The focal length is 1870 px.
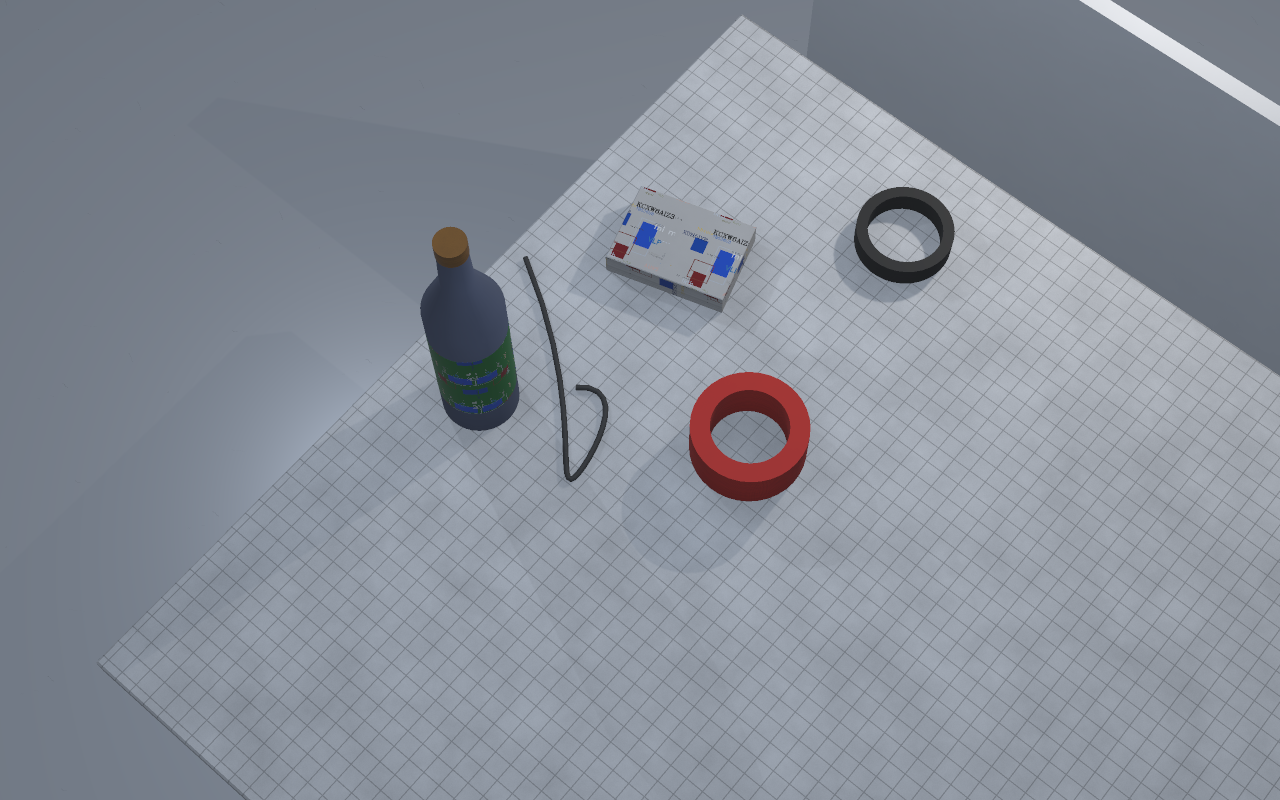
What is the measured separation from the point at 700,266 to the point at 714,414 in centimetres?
16.5

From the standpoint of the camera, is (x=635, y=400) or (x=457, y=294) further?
(x=635, y=400)

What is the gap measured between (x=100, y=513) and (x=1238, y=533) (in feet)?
4.71

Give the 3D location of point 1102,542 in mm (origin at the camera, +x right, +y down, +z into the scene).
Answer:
(436, 134, 1764)

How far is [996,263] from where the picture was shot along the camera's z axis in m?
1.89

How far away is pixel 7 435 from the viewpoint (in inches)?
97.99

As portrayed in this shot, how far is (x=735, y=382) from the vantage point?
5.856 ft

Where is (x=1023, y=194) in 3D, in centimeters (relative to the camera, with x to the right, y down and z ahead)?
(45.3, -24.3, 220.9)

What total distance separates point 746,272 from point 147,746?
1.00 metres

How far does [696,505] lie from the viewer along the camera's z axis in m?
1.78

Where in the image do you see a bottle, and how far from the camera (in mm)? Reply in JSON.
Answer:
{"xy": [469, 337], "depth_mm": 1645}

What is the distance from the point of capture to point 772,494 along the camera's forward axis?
1781mm

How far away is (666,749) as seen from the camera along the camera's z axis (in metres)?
1.68

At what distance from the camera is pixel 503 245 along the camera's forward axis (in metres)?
2.60

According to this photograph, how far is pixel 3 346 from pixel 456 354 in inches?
44.25

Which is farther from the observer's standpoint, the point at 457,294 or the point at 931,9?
the point at 931,9

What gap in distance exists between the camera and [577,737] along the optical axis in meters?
1.69

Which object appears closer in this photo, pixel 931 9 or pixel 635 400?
pixel 635 400
